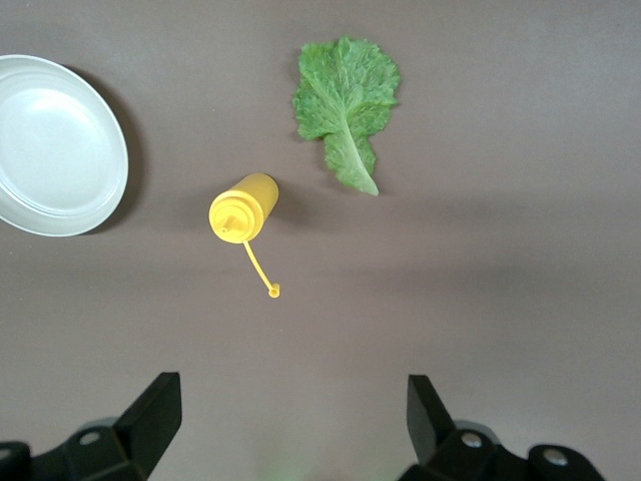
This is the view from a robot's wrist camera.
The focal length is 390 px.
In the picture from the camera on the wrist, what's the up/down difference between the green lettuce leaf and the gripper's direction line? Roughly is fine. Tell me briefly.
Moving 7 inches up aligns it.
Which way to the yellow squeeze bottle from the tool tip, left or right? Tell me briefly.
Left.
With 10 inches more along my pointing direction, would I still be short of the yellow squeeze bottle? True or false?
false
